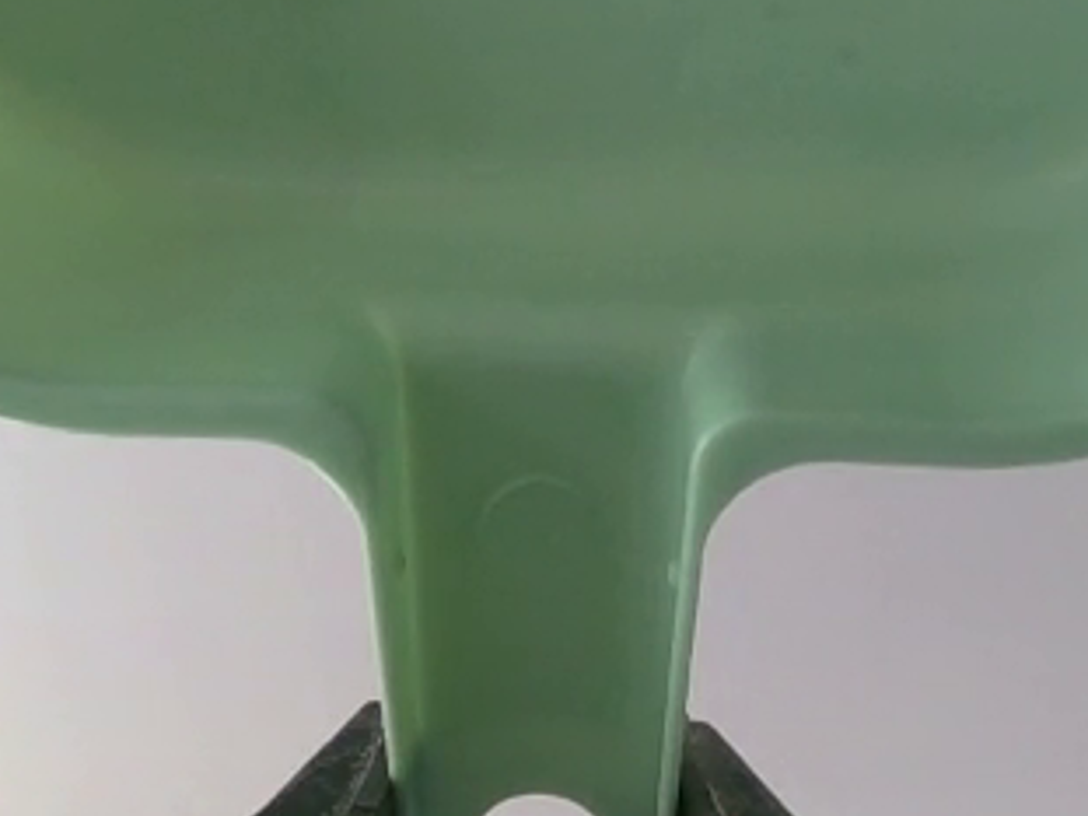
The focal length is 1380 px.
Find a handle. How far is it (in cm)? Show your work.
Pixel: (533, 541)
Edges: (393, 735), (676, 735)
Span in pixels = 676 - 393 = 283 px
Real span ≈ 2.4 cm
Depth = focal length × real span / span in pixels = 1380 × 2.4 / 283 = 11.7 cm
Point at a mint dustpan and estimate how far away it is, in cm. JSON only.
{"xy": [564, 131], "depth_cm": 11.5}
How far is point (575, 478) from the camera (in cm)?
10.7
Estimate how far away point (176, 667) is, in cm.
40.6
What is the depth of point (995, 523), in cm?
31.5
